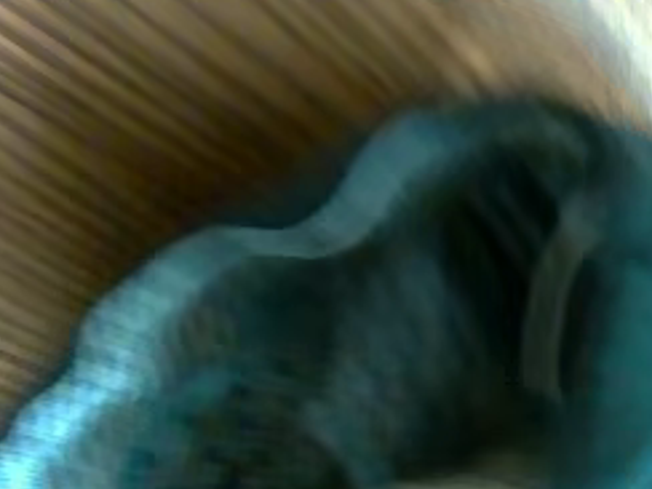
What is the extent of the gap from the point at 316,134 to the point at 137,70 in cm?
2.2

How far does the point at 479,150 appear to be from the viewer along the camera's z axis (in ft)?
0.36

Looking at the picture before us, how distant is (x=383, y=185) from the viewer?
105 mm

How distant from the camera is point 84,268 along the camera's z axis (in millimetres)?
99

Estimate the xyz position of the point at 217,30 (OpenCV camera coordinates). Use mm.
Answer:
(-11, -22, 92)

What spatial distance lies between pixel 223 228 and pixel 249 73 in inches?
0.69

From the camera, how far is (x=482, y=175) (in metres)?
0.11

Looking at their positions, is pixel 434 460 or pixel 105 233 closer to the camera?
pixel 105 233

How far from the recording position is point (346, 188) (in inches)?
4.10

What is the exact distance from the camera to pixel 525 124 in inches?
4.36

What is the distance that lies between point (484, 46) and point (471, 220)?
0.02 metres

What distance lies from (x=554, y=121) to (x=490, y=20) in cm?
1.7

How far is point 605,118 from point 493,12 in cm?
2.7

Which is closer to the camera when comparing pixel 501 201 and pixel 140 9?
pixel 140 9

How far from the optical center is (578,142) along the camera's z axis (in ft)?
0.38

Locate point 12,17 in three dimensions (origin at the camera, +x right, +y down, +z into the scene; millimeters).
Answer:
(-28, -20, 83)

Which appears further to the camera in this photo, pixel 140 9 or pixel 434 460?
pixel 434 460

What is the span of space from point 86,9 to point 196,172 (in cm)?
2.1

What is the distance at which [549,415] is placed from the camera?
12.2 cm

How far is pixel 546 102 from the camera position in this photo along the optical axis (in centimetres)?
11.5

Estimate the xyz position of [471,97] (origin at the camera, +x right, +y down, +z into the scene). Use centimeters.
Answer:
(1.9, -1.8, 11.0)
